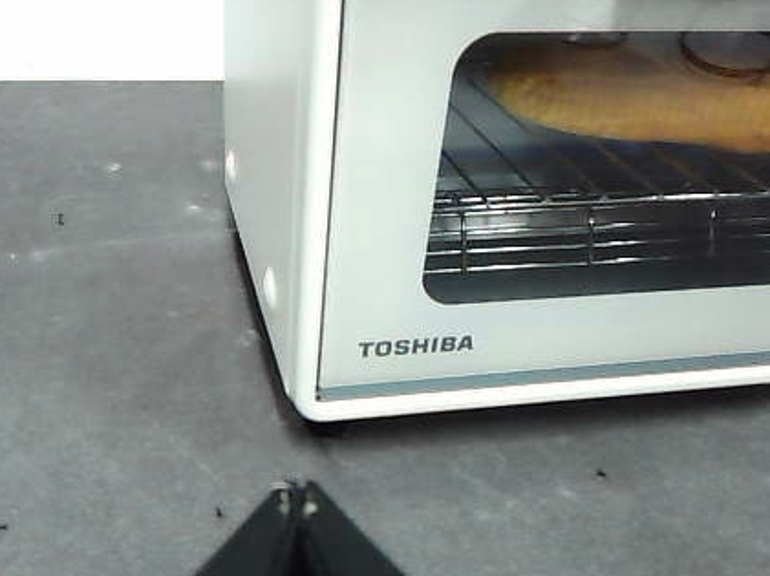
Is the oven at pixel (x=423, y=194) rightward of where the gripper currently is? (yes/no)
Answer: Yes.
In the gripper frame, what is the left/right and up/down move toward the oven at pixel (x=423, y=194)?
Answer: 3.7 cm right, then 2.5 cm up.
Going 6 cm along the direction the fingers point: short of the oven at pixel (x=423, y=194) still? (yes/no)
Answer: Yes.
